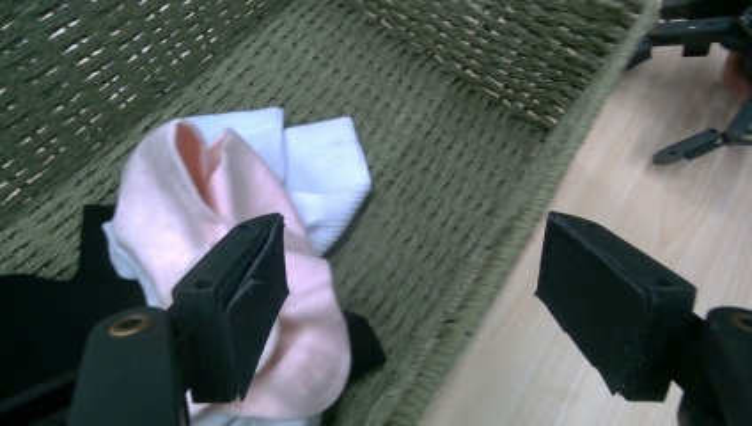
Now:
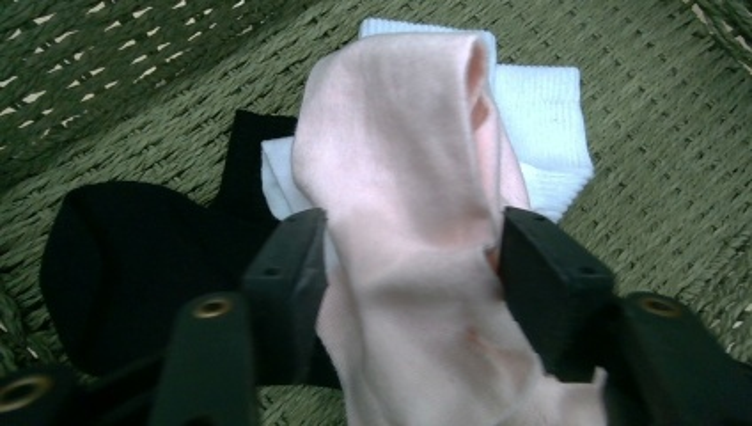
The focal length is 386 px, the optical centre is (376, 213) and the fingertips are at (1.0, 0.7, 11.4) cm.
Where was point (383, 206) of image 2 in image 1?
[175, 239]
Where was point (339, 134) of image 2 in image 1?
[145, 200]
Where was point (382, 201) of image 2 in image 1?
[173, 236]
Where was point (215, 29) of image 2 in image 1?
[66, 151]
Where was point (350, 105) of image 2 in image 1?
[148, 179]
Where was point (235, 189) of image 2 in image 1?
[88, 264]
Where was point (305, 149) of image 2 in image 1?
[123, 218]
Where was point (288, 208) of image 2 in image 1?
[127, 267]
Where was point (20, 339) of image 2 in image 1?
out of view
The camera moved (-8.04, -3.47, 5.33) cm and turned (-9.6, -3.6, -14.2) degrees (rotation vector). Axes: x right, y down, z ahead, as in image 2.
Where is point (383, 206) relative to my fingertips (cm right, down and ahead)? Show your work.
Same point in image 1: (175, 239)
Lens distortion: small
Without the rotation = (175, 239) rotated by (9.6, 3.6, 14.2) degrees = (210, 129)
Shift in x = 210 - 383 = -173 px
Pixels from centre = 210 - 376 = -166 px
Depth = (focal length * move right - pixels from centre * move ahead) / shift = (386 * (-8.04) - (-166) * 5.33) / (-173) = (-3103.44 - (-884.78)) / (-173) = -2218.66 / (-173) = 12.8 cm
Right of the camera = (x - centre x) * depth / focal length = (383 - 376) * 12.8 / 386 = 0.2 cm
Down from the camera = (y - centre y) * depth / focal length = (206 - 213) * 12.8 / 386 = -0.2 cm
Offset = (right, down, depth) - fingertips = (0.2, -0.2, 12.8) - (1.0, 0.7, 11.4) = (-0.8, -0.9, 1.4) cm
Between the fingers? no
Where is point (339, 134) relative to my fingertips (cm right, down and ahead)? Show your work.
Same point in image 1: (145, 200)
Lens distortion: small
Without the rotation = (145, 200) rotated by (9.6, 3.6, 14.2) degrees = (188, 83)
Shift in x = 188 - 339 = -151 px
Pixels from centre = 188 - 376 = -188 px
Depth = (focal length * move right - pixels from centre * move ahead) / shift = (386 * (-8.04) - (-188) * 5.33) / (-151) = (-3103.44 - (-1002.04)) / (-151) = -2101.4 / (-151) = 13.9 cm
Right of the camera = (x - centre x) * depth / focal length = (339 - 376) * 13.9 / 386 = -1.3 cm
Down from the camera = (y - centre y) * depth / focal length = (134 - 213) * 13.9 / 386 = -2.8 cm
Offset = (right, down, depth) - fingertips = (-1.3, -2.8, 13.9) - (1.0, 0.7, 11.4) = (-2.3, -3.5, 2.5) cm
Between the fingers? no
